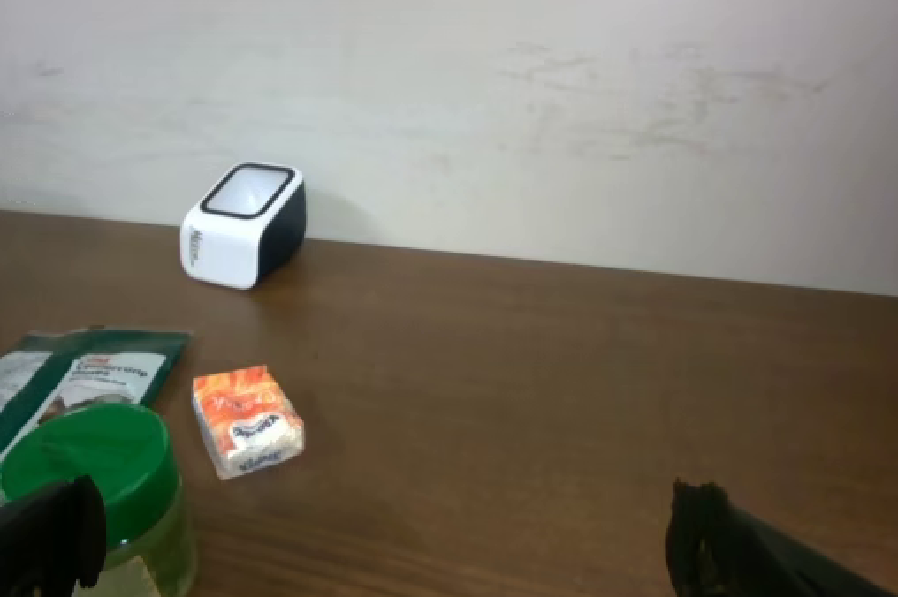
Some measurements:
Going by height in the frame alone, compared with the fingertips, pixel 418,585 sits lower.
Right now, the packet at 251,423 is 0.255 meters from the gripper tips.
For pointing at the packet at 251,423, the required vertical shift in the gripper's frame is down.
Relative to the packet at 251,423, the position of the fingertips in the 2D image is lower.
